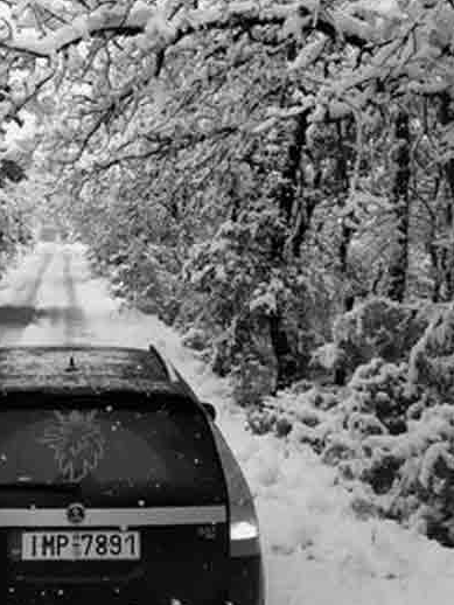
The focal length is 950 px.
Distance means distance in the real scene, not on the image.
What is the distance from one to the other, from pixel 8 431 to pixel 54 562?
2.03 ft

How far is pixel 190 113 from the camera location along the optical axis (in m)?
11.2

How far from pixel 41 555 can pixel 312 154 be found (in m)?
9.71

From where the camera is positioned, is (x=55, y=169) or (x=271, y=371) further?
(x=271, y=371)

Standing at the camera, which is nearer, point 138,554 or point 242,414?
point 138,554

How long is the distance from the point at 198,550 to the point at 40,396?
993 mm

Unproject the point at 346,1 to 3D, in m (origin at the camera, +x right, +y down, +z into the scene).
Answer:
(0.92, -2.32, 7.28)

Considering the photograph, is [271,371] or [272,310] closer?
[272,310]

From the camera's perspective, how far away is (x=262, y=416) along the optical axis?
12346mm

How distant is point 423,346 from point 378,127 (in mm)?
2304

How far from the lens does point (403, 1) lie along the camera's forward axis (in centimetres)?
496

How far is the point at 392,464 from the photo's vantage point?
8.38m

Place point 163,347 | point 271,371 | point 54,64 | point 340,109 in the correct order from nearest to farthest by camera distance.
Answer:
point 54,64 < point 340,109 < point 271,371 < point 163,347

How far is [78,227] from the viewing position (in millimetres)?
39113

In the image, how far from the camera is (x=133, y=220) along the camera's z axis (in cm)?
2303

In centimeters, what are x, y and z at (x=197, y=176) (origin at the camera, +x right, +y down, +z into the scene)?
(-41, -175, 1314)

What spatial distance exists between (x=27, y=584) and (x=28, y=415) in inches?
29.5

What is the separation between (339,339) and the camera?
9.11 m

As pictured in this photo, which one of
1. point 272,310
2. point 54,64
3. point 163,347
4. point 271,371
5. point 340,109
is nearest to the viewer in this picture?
point 54,64

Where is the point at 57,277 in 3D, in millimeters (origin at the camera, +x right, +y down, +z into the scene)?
(-8910, -1319, 49501)

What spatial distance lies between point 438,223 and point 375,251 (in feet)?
4.81

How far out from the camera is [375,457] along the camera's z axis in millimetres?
7848

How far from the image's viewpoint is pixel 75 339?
2143cm
